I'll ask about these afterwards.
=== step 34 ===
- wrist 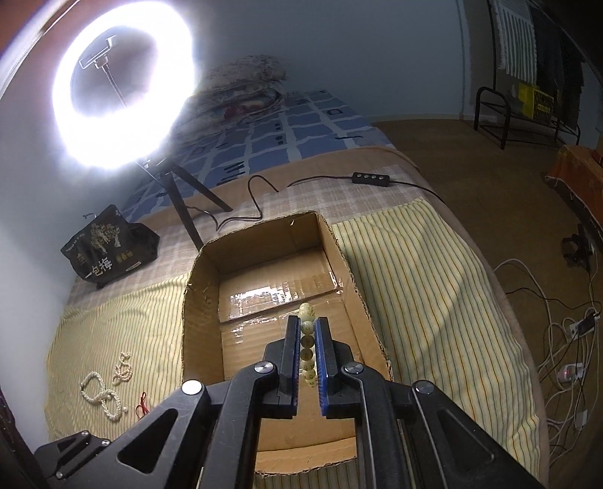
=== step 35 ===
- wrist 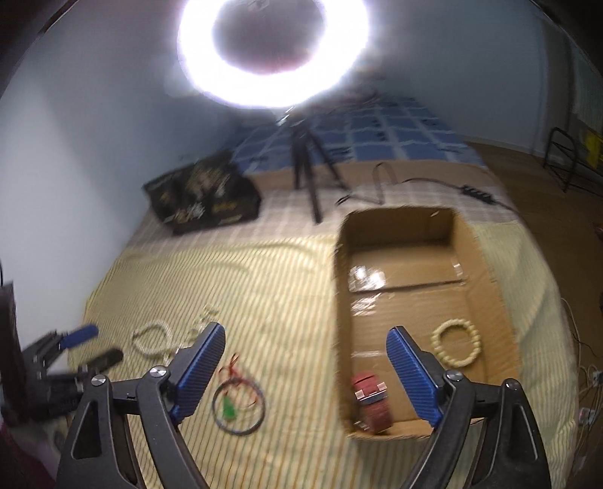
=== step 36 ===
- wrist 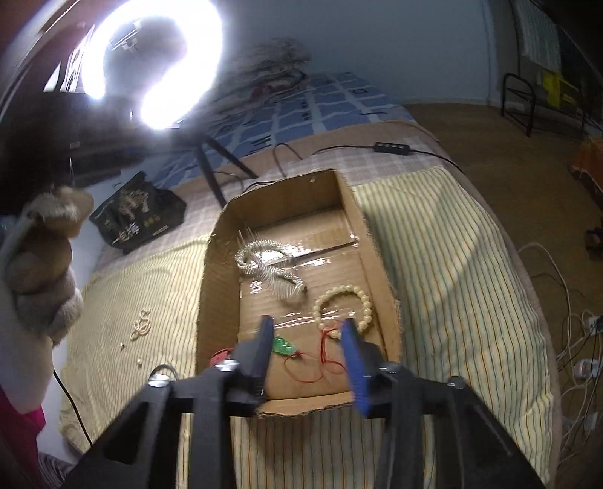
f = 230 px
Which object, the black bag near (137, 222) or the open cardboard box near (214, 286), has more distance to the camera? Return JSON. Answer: {"result": "black bag"}
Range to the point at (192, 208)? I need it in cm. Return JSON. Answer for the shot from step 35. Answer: {"result_cm": 43.5}
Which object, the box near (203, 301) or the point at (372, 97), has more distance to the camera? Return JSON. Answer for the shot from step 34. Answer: {"result": "point at (372, 97)"}
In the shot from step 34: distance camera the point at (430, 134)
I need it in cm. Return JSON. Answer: {"result_cm": 118.8}
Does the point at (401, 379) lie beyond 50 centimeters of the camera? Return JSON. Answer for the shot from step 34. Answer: {"result": false}
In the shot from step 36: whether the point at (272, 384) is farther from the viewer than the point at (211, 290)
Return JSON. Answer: {"result": false}
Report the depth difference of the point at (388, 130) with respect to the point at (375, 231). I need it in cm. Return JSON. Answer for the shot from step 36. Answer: {"result_cm": 16.1}
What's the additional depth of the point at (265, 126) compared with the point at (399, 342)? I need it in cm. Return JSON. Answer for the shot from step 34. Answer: {"result_cm": 60.2}
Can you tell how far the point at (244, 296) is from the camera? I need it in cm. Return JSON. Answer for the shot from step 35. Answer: {"result_cm": 32.9}
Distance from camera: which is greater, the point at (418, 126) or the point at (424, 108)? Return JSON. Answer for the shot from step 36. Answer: {"result": "point at (424, 108)"}
